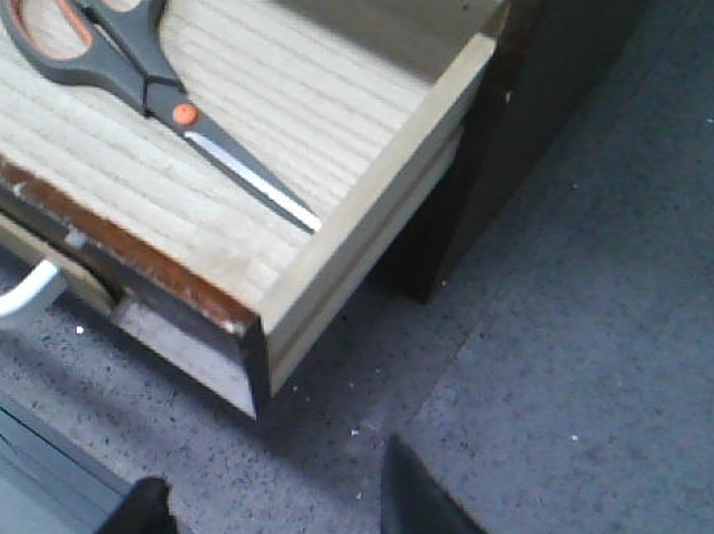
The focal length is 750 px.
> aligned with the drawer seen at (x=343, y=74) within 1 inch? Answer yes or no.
no
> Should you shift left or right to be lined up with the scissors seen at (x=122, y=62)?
left
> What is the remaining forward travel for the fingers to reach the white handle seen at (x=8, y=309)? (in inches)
5.5
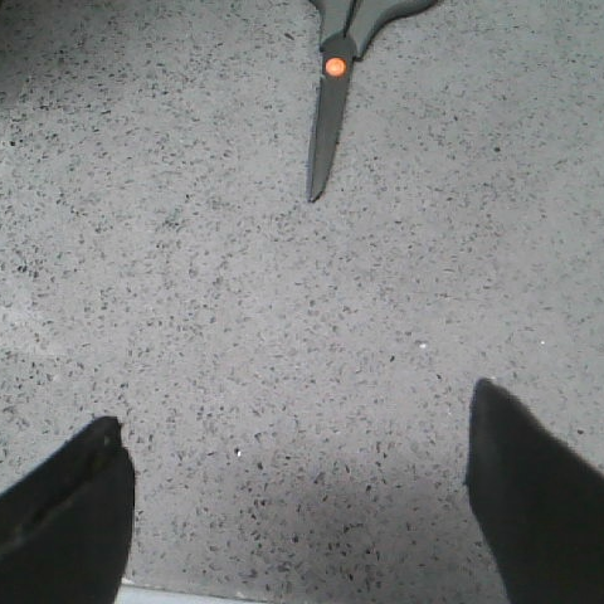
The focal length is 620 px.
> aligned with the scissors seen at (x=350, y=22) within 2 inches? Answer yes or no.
no
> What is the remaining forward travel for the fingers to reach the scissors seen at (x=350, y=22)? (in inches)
10.6
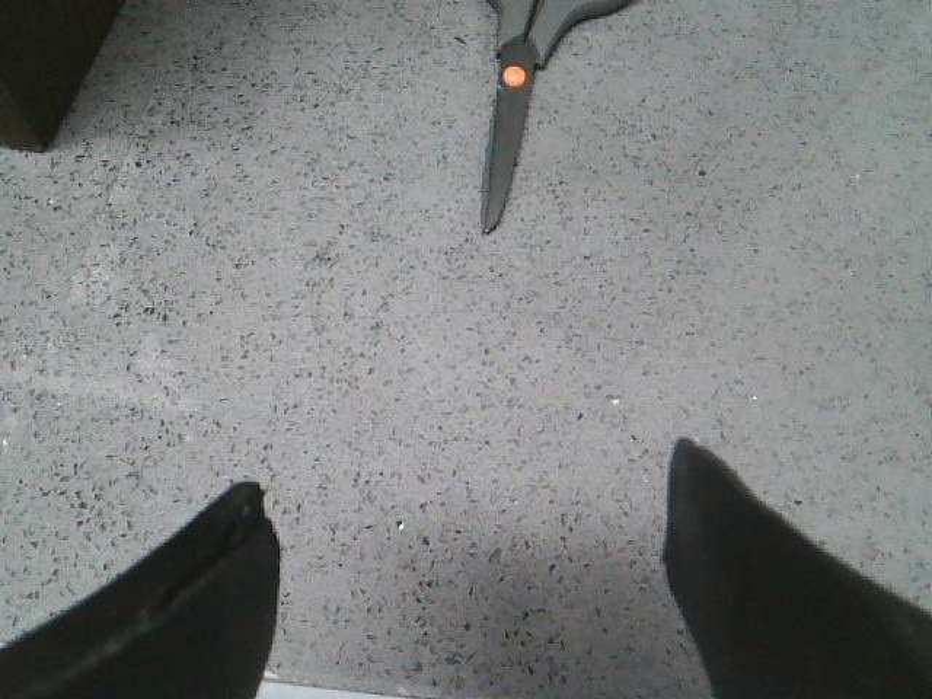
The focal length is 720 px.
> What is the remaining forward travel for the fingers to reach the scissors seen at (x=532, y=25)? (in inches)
10.5
